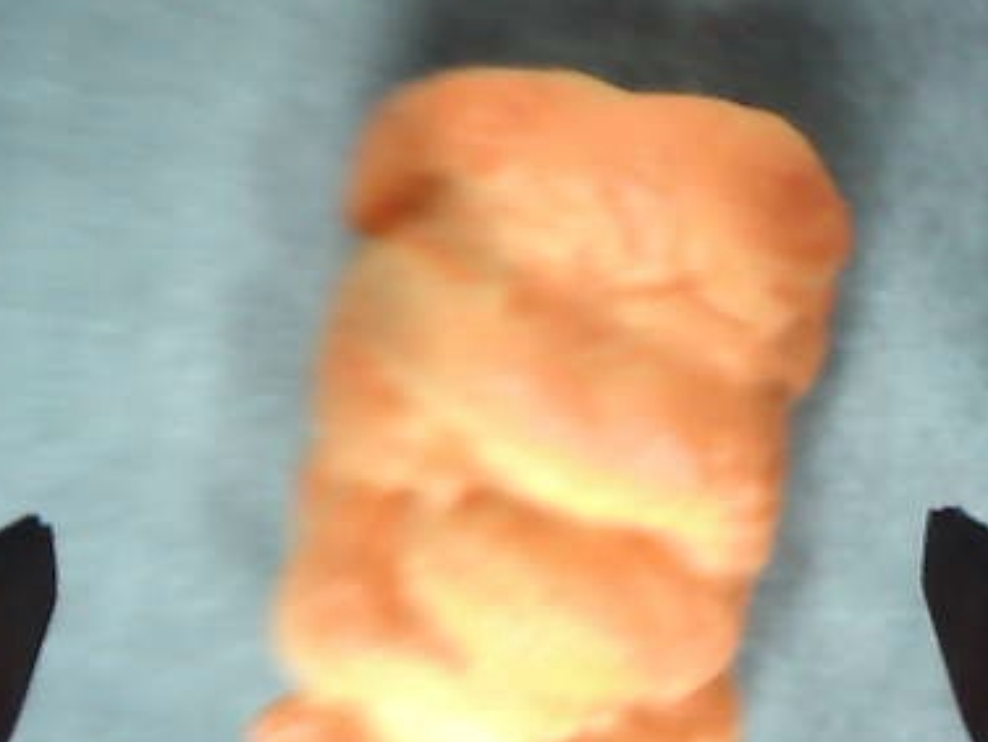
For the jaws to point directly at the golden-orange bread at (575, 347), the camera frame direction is up.
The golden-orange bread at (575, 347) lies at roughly 12 centimeters from the camera.
